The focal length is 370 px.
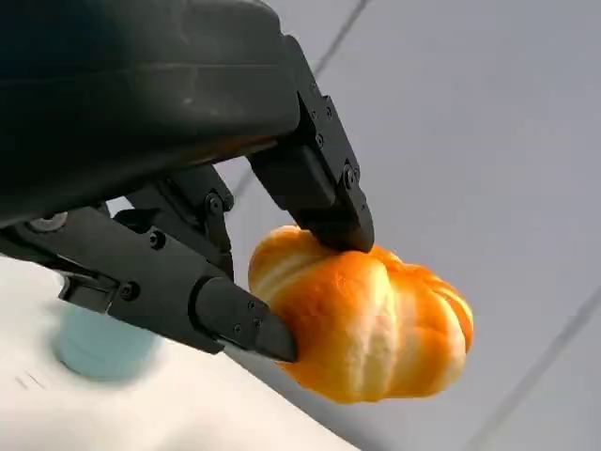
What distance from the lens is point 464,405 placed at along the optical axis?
368 mm

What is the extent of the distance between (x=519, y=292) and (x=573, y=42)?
0.797 feet

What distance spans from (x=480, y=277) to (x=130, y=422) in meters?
0.329

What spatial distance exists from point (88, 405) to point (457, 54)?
0.447 meters

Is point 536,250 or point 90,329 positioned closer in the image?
point 90,329

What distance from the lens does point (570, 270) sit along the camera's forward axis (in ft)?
1.134

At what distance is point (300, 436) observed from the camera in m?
0.364

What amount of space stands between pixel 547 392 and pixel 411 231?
0.199 meters

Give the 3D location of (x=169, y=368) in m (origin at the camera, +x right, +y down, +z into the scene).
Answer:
(-0.127, 0.133, 0.344)

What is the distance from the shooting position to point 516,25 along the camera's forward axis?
360 millimetres

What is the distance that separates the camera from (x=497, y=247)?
1.188 feet

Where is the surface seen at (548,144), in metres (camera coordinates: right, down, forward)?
(0.233, -0.080, 0.350)

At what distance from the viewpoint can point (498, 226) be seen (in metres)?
0.362

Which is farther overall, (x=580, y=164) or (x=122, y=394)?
(x=580, y=164)

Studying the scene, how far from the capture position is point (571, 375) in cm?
34.4

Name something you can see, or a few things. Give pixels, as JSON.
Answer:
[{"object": "bread", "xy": [371, 324]}]

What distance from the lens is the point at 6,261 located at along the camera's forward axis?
34.5 centimetres
